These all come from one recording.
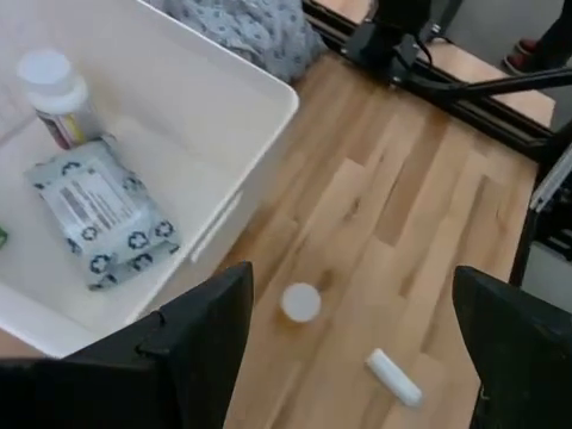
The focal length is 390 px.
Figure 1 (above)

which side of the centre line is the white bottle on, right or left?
left
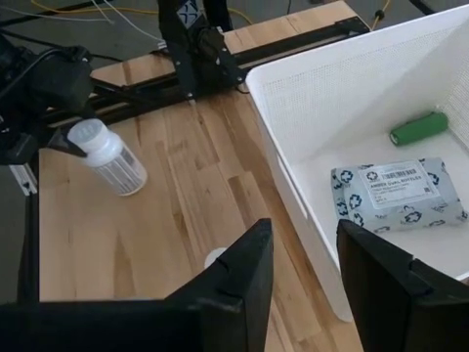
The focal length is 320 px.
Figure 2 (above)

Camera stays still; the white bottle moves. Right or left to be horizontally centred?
right
